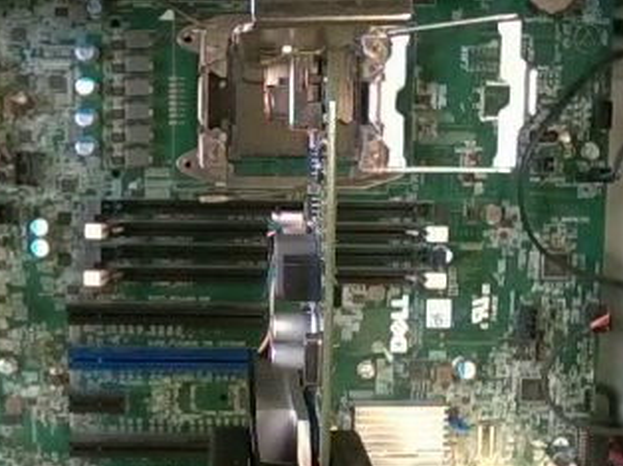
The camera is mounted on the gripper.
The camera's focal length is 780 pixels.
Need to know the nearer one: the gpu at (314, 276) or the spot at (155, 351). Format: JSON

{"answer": "gpu at (314, 276)"}

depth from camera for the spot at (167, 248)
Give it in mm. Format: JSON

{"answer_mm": 344}

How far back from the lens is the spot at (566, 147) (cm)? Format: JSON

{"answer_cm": 35.9}

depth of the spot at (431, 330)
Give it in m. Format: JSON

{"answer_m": 0.361}

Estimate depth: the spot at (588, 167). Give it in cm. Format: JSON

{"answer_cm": 36.1}

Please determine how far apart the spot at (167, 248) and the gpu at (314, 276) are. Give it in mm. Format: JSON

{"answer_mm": 202}

